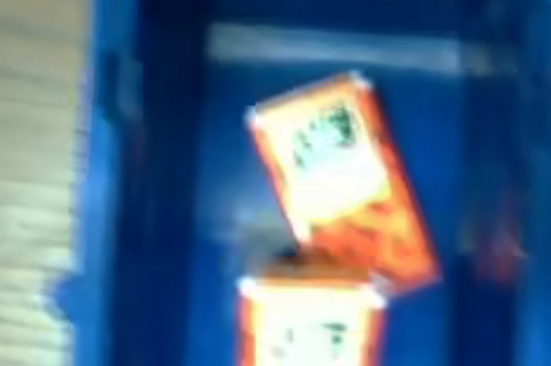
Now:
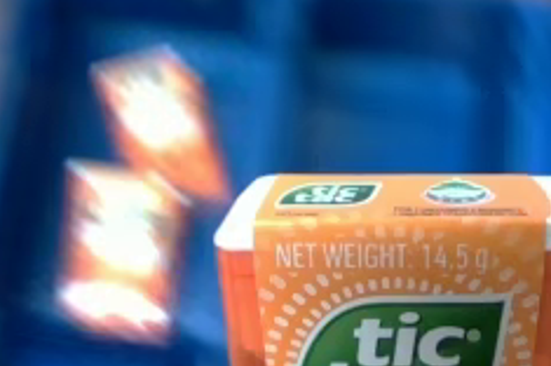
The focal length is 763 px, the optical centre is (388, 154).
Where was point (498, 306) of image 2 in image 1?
moved
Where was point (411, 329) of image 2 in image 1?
out of view
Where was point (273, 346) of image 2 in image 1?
moved
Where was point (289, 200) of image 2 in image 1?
moved
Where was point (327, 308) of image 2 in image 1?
out of view
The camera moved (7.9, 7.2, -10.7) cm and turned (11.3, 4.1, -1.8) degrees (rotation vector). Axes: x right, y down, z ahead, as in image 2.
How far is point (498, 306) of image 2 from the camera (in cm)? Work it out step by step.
Match in image 1: it moved, so can't triangulate
Depth by eye ≈ 7.2 cm
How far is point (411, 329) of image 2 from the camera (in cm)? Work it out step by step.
Match in image 1: out of view, so can't triangulate
Depth by eye ≈ 7.3 cm
